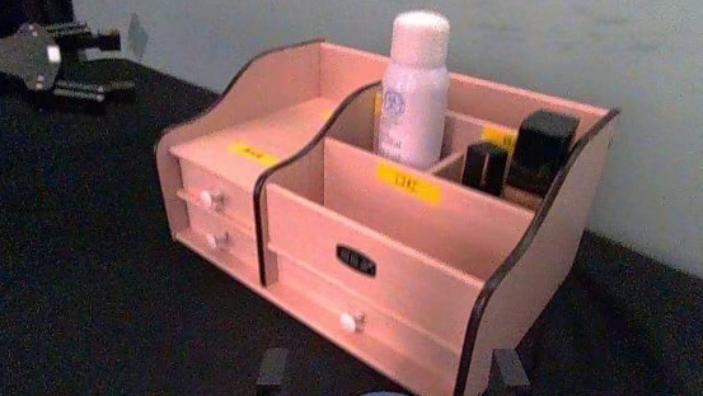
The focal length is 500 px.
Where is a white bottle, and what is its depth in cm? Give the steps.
Location: (416, 78)
Endpoints: (407, 165), (423, 11)
Span in the image = √((423 − 407)² + (165 − 11)²) = 155 px
Real span ≈ 9.7 cm
Distance from the camera = focal length × real span / span in the image = 500 × 9.7 / 155 = 31.3 cm
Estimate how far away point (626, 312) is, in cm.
36.3
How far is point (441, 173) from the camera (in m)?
0.343
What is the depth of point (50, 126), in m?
0.621
